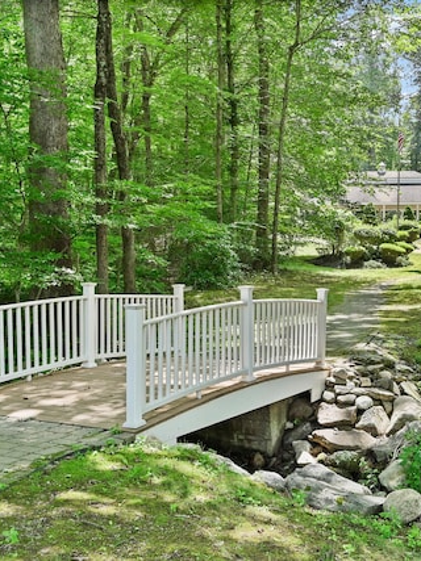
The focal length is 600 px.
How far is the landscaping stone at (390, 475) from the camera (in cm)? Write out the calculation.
Endpoints: (392, 460), (392, 491)
Real size ≈ 27.6 cm
Size in pixels = 491 - 460 = 31 px
Distance from the camera = focal length * real size / size in pixels = 600 * 27.6 / 31 = 534.2 cm
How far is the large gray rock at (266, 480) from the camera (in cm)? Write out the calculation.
Endpoints: (252, 473), (285, 489)
Real size ≈ 30.9 cm
Size in pixels = sqrt((285 - 252)^2 + (489 - 473)^2) = 37 px
Distance from the camera = focal length * real size / size in pixels = 600 * 30.9 / 37 = 501.1 cm
